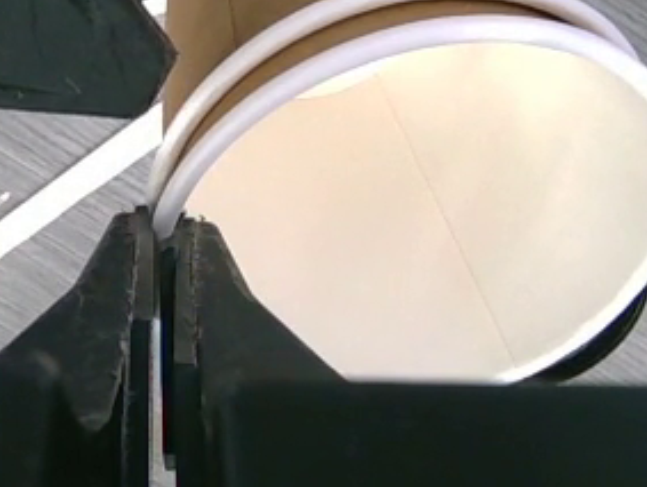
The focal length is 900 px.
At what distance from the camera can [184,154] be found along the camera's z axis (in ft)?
0.427

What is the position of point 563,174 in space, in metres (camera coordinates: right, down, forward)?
(0.044, -0.013, 0.174)

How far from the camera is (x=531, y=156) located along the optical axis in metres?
0.181

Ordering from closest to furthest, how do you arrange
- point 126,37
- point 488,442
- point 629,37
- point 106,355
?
point 488,442 → point 106,355 → point 126,37 → point 629,37

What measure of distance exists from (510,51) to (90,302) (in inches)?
4.19

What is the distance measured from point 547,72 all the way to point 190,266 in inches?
3.24

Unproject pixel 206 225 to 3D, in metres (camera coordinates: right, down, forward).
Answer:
(-0.018, -0.003, 0.136)

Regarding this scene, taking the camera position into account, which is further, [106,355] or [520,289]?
[520,289]

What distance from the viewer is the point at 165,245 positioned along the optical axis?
0.423ft

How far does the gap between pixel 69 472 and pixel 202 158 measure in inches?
3.31

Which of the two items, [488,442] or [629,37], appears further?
[629,37]

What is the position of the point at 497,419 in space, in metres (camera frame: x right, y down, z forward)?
(0.006, 0.006, 0.036)

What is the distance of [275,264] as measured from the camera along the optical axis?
18.4 centimetres

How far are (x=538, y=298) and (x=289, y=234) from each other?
50 mm

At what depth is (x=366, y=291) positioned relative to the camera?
0.189 metres

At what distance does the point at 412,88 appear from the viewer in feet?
0.686

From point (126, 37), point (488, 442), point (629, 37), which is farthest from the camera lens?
point (629, 37)

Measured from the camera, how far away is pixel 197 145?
125 mm

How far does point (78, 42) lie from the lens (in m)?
0.115

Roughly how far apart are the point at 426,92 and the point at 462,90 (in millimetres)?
12

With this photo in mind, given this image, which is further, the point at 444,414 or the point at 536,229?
the point at 536,229

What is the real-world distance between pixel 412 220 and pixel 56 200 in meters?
0.174

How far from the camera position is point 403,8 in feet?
0.410
